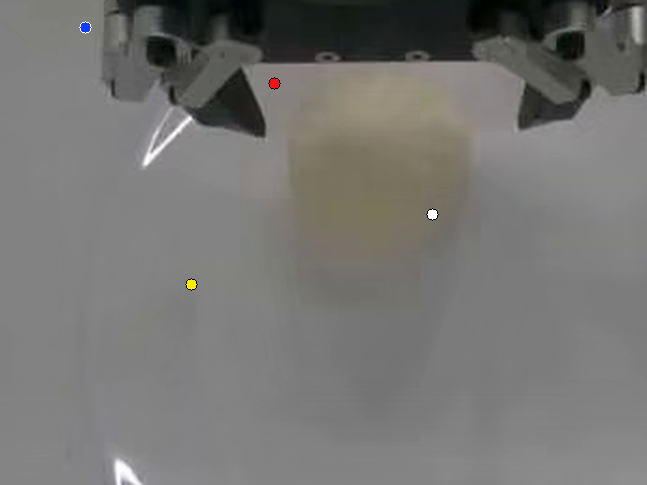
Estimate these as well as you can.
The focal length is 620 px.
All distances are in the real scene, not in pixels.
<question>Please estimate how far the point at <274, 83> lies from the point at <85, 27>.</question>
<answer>approx. 0.128 m</answer>
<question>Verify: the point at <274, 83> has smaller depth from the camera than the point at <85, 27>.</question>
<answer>yes</answer>
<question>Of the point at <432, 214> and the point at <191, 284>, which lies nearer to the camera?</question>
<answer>the point at <432, 214></answer>
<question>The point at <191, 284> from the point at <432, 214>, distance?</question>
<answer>approx. 0.121 m</answer>
